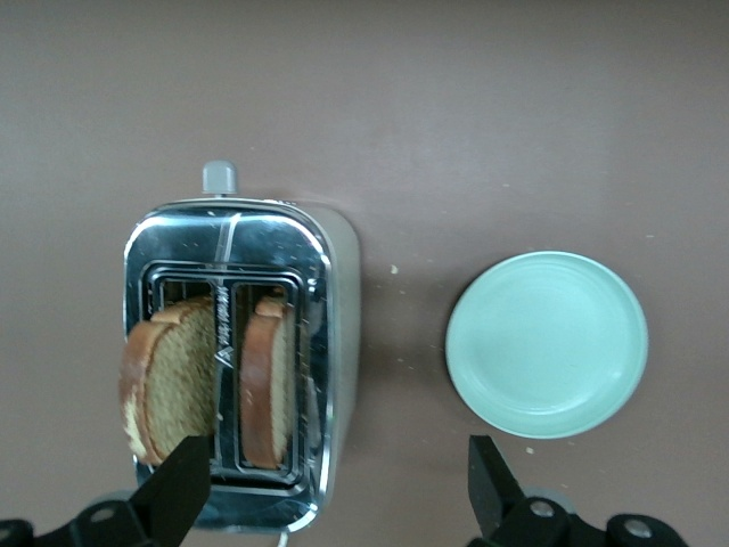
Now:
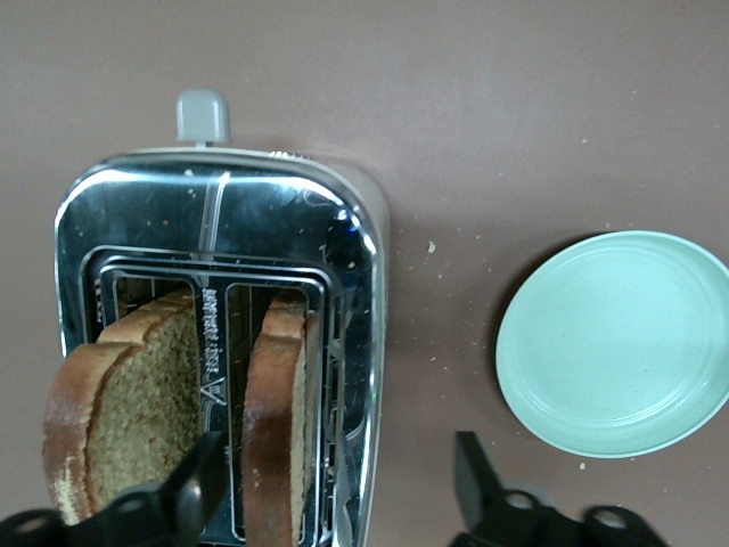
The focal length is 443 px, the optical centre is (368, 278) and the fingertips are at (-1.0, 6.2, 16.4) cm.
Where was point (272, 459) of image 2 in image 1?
[259, 393]
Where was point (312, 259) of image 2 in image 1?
[288, 265]
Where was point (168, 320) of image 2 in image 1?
[194, 311]
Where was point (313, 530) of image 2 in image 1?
[292, 465]
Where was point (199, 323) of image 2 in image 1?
[216, 310]
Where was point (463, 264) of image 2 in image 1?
[419, 283]
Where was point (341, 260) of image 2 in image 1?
[307, 267]
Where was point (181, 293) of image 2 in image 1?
[203, 296]
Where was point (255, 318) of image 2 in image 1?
[253, 309]
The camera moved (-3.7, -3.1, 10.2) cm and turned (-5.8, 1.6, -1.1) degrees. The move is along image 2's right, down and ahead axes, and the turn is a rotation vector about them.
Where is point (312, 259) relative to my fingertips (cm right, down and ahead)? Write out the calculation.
Match in image 1: (288, 265)
Lens distortion: small
Corrected for the turn = (288, 265) rotated by (5.8, -1.6, 1.1) degrees = (275, 218)
Shift in y = 218 - 259 = -41 px
Pixels from centre = 218 - 278 = -60 px
Depth = (focal length * move down - pixels from centre * move ahead) / shift = (443 * (-3.1) - (-60) * 10.2) / (-41) = (-1373.3 - (-612)) / (-41) = -761.3 / (-41) = 18.6 cm
Right of the camera = (x - centre x) * depth / focal length = (312 - 368) * 18.6 / 443 = -2.4 cm
Down from the camera = (y - centre y) * depth / focal length = (259 - 278) * 18.6 / 443 = -0.8 cm
Offset = (right, down, depth) - fingertips = (-2.4, -0.8, 18.6) - (-1.0, 6.2, 16.4) = (-1.4, -7.0, 2.2) cm
Between the fingers? no
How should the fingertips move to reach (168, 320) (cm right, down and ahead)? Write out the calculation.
Match in image 1: (194, 311)
Lens distortion: small
Corrected for the turn = (194, 311) rotated by (5.8, -1.6, 1.1) degrees = (180, 263)
Shift in y = 263 - 320 = -57 px
Pixels from centre = 263 - 278 = -15 px
Depth = (focal length * move down - pixels from centre * move ahead) / shift = (443 * (-3.1) - (-15) * 10.2) / (-57) = (-1373.3 - (-153)) / (-57) = -1220.3 / (-57) = 21.4 cm
Right of the camera = (x - centre x) * depth / focal length = (168 - 368) * 21.4 / 443 = -9.7 cm
Down from the camera = (y - centre y) * depth / focal length = (320 - 278) * 21.4 / 443 = 2.0 cm
Offset = (right, down, depth) - fingertips = (-9.7, 2.0, 21.4) - (-1.0, 6.2, 16.4) = (-8.7, -4.2, 5.0) cm
Between the fingers? no
